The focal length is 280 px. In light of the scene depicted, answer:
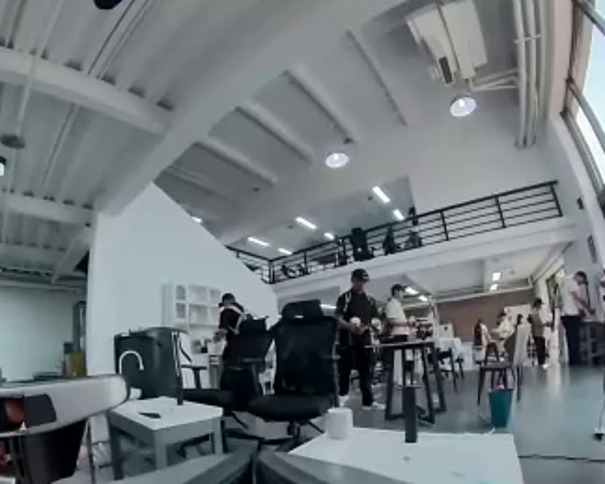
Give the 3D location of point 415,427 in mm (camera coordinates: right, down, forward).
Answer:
(409, 600, 805)

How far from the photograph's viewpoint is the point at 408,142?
26.381 feet

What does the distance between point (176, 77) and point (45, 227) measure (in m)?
3.404

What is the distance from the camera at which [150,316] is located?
372.1 centimetres

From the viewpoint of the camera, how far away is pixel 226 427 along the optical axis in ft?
6.701

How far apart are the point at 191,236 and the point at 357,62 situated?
5366 millimetres

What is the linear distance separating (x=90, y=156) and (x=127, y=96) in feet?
3.358

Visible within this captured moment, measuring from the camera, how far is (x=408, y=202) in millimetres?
8414

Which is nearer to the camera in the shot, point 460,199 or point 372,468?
point 372,468

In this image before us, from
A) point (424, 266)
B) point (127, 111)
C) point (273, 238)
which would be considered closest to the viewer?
point (127, 111)

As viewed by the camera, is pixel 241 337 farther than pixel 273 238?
No

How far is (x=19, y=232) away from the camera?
10.640 feet

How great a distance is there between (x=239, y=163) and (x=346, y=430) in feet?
26.979

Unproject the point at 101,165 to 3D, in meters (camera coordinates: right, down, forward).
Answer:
(-2.099, -0.930, 2.604)

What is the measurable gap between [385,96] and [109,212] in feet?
23.247

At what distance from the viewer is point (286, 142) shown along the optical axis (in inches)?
332.11

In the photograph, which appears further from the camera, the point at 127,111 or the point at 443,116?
the point at 443,116

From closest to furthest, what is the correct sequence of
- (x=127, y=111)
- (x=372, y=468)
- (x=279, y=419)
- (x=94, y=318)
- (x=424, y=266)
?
1. (x=372, y=468)
2. (x=279, y=419)
3. (x=127, y=111)
4. (x=94, y=318)
5. (x=424, y=266)

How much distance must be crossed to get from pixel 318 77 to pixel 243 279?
5.067m

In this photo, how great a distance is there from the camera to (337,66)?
632.9 centimetres

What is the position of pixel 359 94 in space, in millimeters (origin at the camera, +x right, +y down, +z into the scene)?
(1504, -3793, 7172)

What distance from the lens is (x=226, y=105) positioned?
1.982m

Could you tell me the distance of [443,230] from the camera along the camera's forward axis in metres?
7.237
